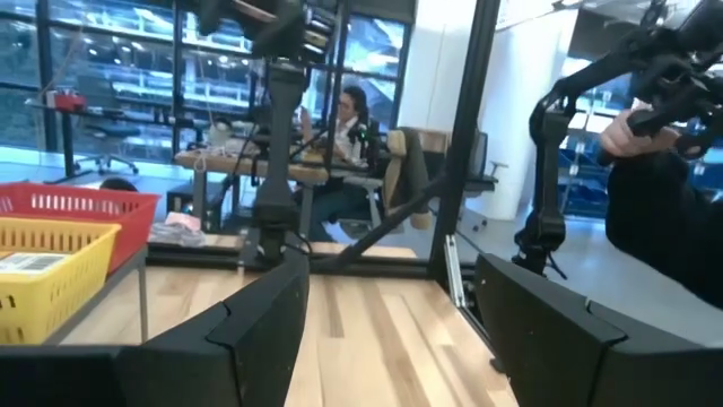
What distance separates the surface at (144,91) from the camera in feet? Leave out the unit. 12.4
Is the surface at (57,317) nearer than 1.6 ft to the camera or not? yes
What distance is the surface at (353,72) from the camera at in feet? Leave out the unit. 14.8
